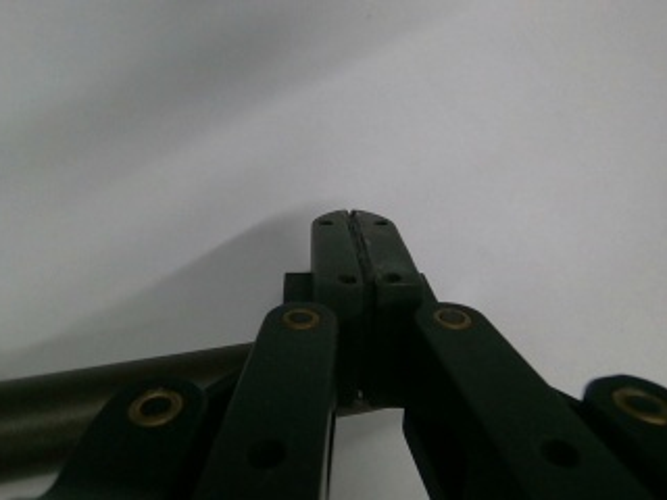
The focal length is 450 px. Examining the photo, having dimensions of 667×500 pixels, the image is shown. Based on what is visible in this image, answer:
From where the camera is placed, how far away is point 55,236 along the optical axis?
100 millimetres

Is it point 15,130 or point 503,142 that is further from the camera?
point 503,142

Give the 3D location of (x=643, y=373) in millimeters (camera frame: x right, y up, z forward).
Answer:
(94, -38, 140)

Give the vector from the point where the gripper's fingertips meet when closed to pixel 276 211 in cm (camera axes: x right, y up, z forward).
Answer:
(-2.1, 1.6, 0.3)

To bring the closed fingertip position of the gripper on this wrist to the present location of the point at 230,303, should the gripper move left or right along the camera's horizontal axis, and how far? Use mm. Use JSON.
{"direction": "left", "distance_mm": 31}

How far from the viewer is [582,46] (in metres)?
0.157

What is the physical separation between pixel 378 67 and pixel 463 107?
29mm

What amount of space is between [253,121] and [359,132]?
3.0 centimetres

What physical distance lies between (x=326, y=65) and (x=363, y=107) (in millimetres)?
16

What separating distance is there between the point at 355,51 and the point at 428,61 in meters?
0.023

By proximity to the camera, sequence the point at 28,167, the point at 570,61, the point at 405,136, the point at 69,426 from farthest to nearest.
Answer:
the point at 570,61 > the point at 405,136 > the point at 28,167 > the point at 69,426

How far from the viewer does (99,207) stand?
10.3cm

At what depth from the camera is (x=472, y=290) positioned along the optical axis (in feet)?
0.420

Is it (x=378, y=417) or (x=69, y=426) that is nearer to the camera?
(x=69, y=426)

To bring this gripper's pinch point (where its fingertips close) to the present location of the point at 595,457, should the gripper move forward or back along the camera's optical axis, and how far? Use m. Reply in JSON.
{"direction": "back", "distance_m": 0.069}

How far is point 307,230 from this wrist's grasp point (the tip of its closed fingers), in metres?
0.018

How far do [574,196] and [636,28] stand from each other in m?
0.076

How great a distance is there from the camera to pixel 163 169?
0.109 metres

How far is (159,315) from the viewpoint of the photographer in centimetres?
10.3

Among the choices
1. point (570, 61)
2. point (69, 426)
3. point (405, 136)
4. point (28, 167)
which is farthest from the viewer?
point (570, 61)

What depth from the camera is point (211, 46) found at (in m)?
0.118

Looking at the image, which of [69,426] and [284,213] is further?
[284,213]

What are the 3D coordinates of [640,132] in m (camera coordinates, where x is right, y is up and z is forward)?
(0.105, 0.040, 0.158)

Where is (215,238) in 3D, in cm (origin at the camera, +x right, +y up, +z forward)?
(-2.9, 0.3, 11.0)

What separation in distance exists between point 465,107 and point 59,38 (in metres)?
0.112

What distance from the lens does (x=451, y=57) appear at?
0.460 ft

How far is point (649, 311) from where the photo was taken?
14.5 centimetres
